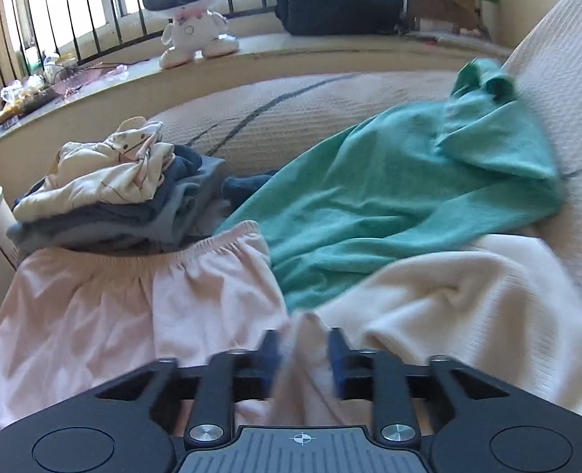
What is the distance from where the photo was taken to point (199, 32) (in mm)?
640

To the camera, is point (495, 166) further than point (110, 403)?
Yes

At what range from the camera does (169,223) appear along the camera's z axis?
288mm

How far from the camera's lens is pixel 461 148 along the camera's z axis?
0.212m

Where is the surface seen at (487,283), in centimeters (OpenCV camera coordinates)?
(10.4, 2.3, 14.9)

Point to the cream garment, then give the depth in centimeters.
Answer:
(457, 301), 16.6 centimeters

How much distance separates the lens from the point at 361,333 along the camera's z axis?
6.71 inches

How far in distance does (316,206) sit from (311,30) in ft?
2.503

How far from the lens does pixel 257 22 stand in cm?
101.0

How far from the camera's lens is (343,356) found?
0.095 m

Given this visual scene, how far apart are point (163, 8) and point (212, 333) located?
73.0 centimetres

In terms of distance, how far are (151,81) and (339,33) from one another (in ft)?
1.728

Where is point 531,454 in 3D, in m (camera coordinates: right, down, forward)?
(0.044, 0.039, 0.038)

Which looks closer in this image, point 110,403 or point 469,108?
point 110,403

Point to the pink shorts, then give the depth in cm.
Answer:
(98, 320), 23.8 cm

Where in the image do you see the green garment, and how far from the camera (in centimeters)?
(390, 209), 25.7 centimeters

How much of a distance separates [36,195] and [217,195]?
0.779ft

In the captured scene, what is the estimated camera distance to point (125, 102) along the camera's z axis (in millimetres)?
717

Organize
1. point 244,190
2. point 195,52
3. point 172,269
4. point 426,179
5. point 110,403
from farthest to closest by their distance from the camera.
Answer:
1. point 195,52
2. point 244,190
3. point 172,269
4. point 426,179
5. point 110,403

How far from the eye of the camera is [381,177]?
0.887 ft
